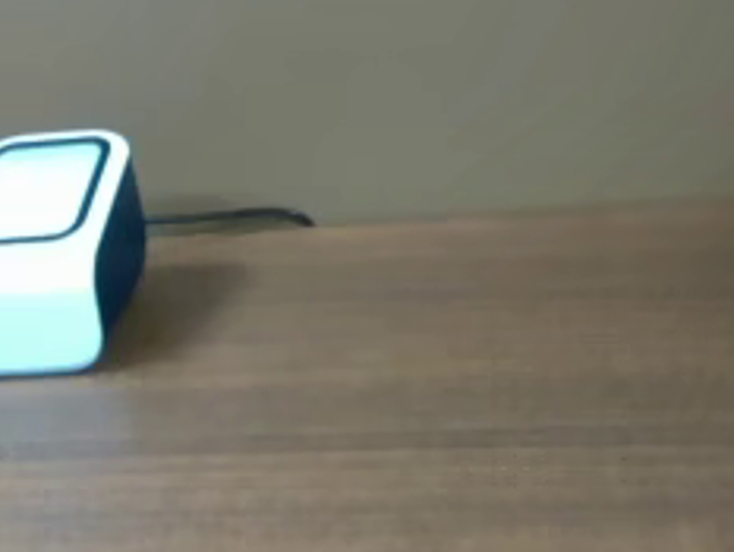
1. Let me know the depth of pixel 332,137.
Roughly 62.0 cm.
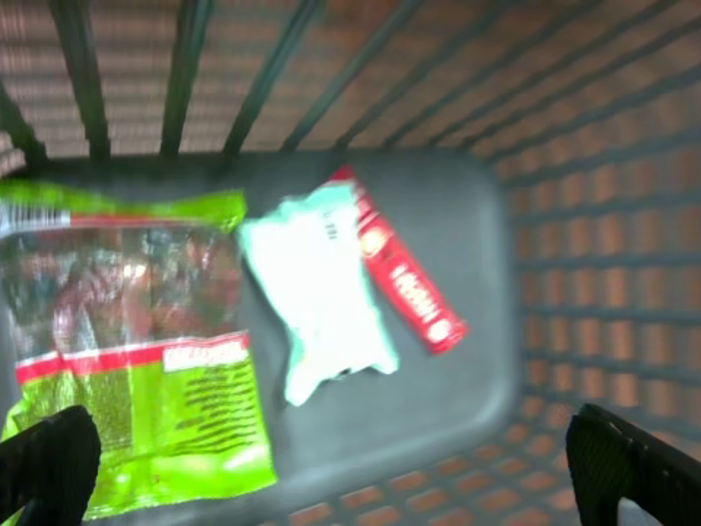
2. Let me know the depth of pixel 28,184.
Roughly 24.2 cm.
